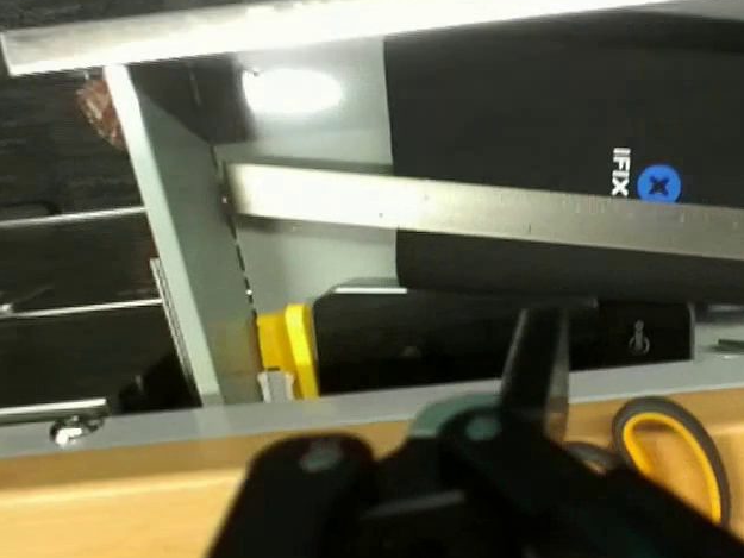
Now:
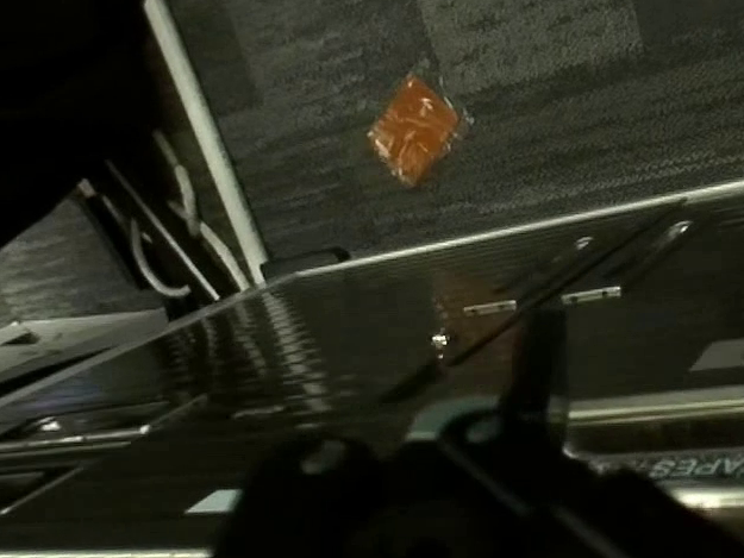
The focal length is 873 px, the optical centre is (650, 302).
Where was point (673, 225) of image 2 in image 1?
hidden
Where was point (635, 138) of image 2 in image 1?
hidden
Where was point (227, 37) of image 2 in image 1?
out of view
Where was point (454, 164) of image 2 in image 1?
hidden
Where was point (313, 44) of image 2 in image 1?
out of view
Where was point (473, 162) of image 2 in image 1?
hidden
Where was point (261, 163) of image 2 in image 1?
out of view
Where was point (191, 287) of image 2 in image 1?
out of view
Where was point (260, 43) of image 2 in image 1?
out of view
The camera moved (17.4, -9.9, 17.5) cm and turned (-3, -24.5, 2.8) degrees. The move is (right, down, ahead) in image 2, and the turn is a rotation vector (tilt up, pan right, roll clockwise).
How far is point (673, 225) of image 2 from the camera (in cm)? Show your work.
Match in image 1: hidden, so can't triangulate
Estimated depth ≈ 75.4 cm
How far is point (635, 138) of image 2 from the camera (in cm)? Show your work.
Match in image 1: hidden, so can't triangulate
Estimated depth ≈ 116.7 cm
